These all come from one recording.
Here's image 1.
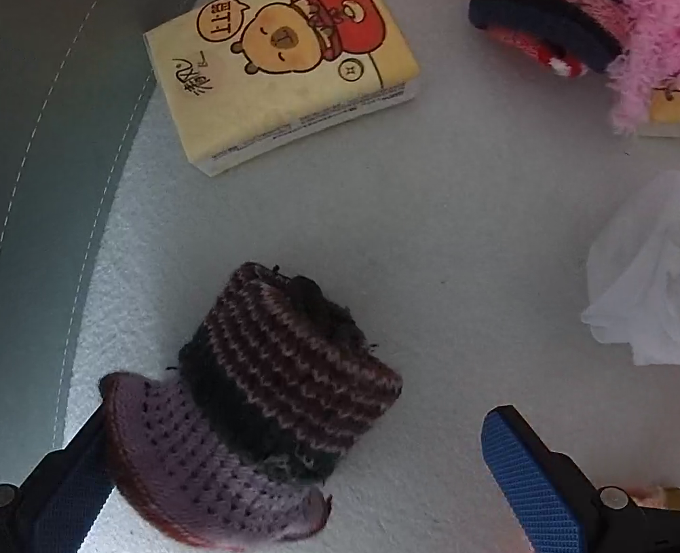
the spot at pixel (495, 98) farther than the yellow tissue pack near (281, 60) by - 2 cm
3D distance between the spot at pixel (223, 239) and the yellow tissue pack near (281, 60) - 6 cm
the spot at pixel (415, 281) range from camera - 13 cm
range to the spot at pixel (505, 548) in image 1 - 13 cm
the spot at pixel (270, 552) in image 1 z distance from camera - 13 cm
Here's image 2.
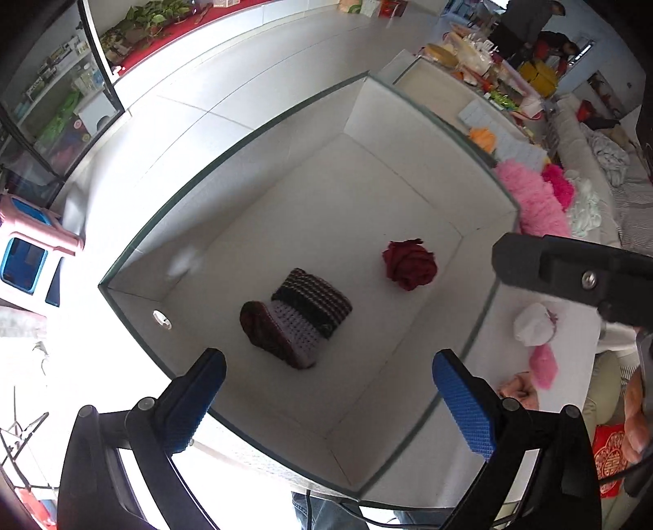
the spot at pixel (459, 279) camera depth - 23 cm
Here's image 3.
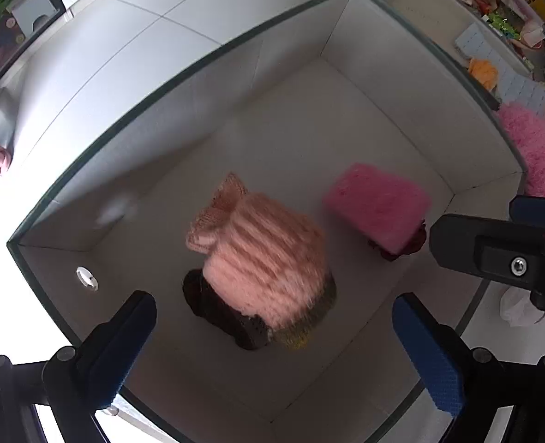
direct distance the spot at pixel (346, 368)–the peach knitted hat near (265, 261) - 13 cm
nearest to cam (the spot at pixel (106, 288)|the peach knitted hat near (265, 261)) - the peach knitted hat near (265, 261)
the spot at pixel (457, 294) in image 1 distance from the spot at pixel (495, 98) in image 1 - 7 cm
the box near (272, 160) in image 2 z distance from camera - 20 cm
